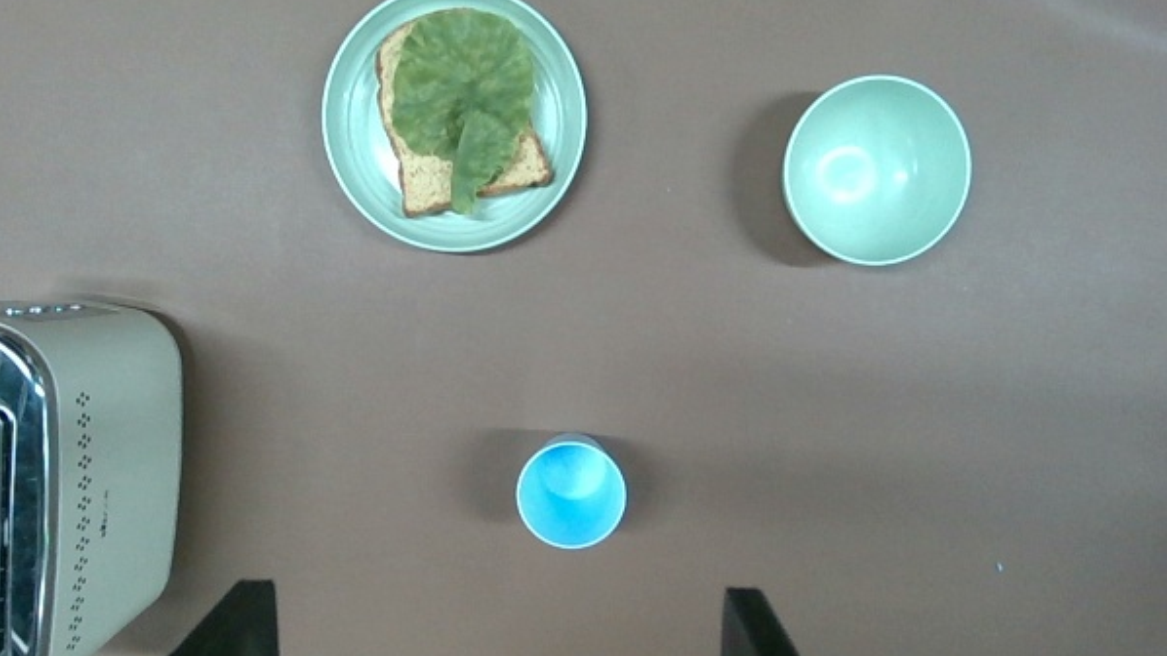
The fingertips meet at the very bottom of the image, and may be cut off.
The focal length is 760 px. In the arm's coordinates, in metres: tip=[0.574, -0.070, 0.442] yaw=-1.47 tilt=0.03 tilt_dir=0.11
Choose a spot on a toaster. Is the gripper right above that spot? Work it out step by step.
Toaster: pixel (49, 401)
Where the gripper would land: (537, 389)
Offset right in the image ≈ -0.281 m
Offset up in the image ≈ 0.018 m
Image right, in the arm's axes = (cos(yaw), sin(yaw)) = (cos(-1.47), sin(-1.47)) = (0.101, -0.995)
Image up, in the arm's axes = (-sin(yaw), cos(yaw)) = (0.995, 0.101)
Move = offset right × image right + offset up × image up = -0.281 × (0.101, -0.995) + 0.018 × (0.995, 0.101) = (-0.010, 0.281) m
New position = tip + move = (0.574, -0.070) + (-0.010, 0.281) = (0.564, 0.211) m
Distance to move = √((-0.010)² + 0.281²) = 0.281 m
Lined up (within 0.02 m)? 0.281 ≥ 0.02, so no
